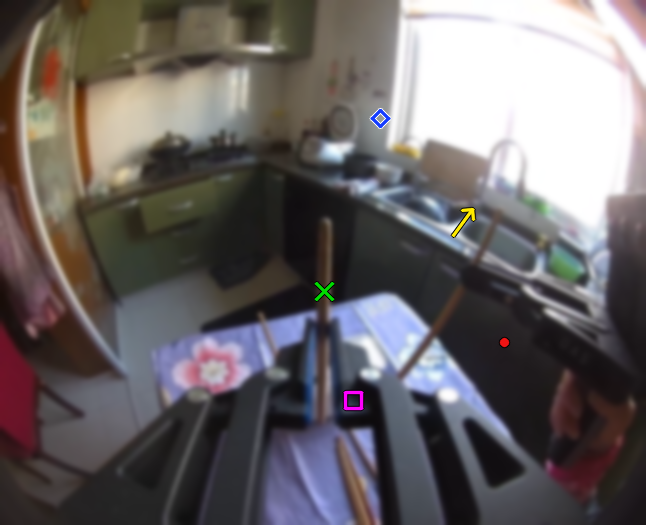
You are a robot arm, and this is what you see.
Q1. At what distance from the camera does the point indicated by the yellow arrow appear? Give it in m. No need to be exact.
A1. 0.97 m

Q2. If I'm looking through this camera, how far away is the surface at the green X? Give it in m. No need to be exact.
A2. 0.12 m

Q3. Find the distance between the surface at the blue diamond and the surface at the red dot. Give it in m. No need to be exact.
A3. 1.42 m

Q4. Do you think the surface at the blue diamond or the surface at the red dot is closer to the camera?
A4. The surface at the red dot

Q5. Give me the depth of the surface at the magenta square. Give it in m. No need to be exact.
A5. 0.07 m

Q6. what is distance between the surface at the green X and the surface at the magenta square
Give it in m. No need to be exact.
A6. 0.06 m

